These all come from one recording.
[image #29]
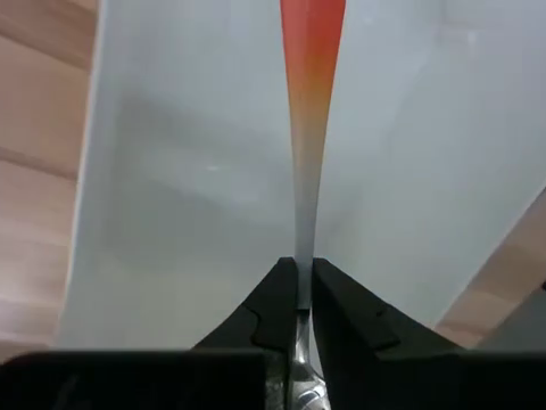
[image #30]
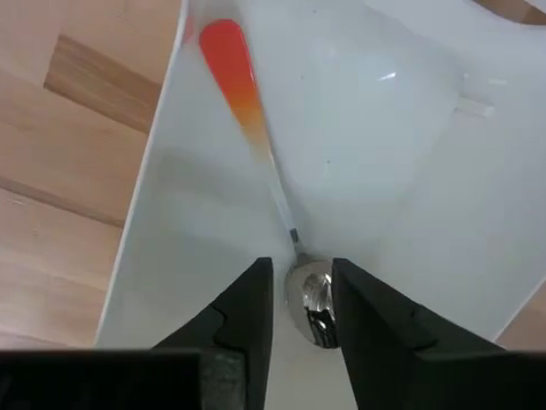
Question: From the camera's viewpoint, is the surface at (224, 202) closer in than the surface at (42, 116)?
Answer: no

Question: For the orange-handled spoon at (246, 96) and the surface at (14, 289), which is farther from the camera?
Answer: the surface at (14, 289)

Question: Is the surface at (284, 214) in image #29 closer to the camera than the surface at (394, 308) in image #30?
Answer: no

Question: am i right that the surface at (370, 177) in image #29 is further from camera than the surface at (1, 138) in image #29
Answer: yes

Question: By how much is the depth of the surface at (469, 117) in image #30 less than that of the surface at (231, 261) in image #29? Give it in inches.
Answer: 1.2 in

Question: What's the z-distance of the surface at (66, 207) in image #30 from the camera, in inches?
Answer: about 6.6 in

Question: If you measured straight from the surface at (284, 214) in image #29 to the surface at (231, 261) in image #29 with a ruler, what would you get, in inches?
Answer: about 1.6 in

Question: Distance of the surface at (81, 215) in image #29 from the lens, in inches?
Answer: about 6.9 in

